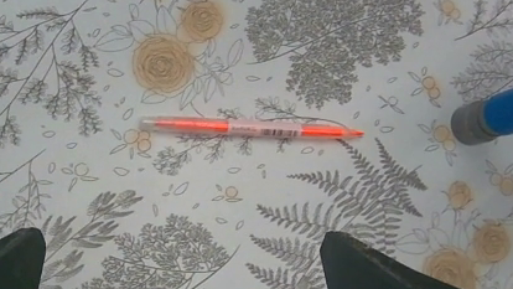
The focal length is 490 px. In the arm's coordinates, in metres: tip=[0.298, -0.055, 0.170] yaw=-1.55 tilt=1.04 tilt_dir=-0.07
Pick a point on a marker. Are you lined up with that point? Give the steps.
Marker: at (247, 128)
Spot straight below the gripper: (147, 249)
Error right in the picture ≈ 0.061 m
Error up in the picture ≈ 0.076 m
Picture right, in the arm's axes = (cos(yaw), sin(yaw)) = (cos(-1.55), sin(-1.55)) = (0.021, -1.000)
Picture up, in the arm's axes = (-sin(yaw), cos(yaw)) = (1.000, 0.021)
Move = error right × picture right + error up × picture up = 0.061 × (0.021, -1.000) + 0.076 × (1.000, 0.021) = (0.077, -0.059) m
Target = tip + move = (0.298, -0.055) + (0.077, -0.059) = (0.375, -0.114) m
Distance to move = √(0.077² + (-0.059)²) = 0.097 m
Lined up (within 0.02 m)? 0.097 ≥ 0.02, so no
